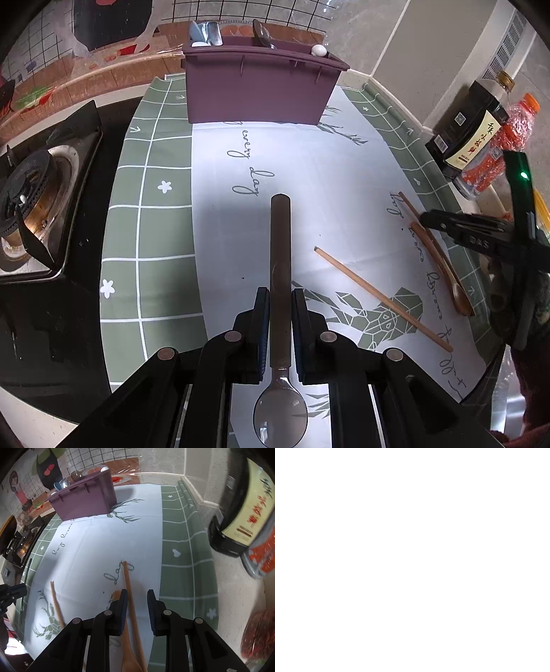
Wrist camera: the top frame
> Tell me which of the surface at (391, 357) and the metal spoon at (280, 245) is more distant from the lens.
the metal spoon at (280, 245)
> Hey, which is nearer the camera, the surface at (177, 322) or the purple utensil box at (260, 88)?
the surface at (177, 322)
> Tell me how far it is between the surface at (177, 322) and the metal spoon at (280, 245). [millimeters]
about 93 millimeters
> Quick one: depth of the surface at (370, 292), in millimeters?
about 177 millimeters
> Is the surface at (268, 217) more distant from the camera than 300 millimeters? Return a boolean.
false
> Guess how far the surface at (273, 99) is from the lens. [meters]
about 0.242 meters
